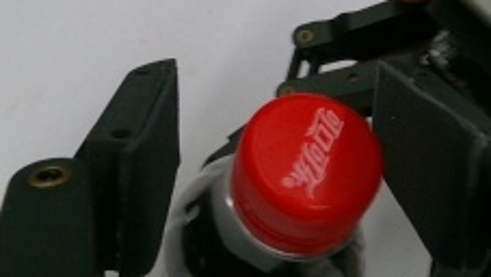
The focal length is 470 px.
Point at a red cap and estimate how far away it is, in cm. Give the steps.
Location: (306, 174)
Edges: (268, 245), (339, 103)
Size in the image = √((339 − 268)² + (245 − 103)²) = 159 px
Actual size ≈ 3.7 cm
Depth = focal length × actual size / size in the image = 470 × 3.7 / 159 = 10.9 cm
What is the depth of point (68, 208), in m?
0.065
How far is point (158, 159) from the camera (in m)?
0.090
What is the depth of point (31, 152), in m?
0.283
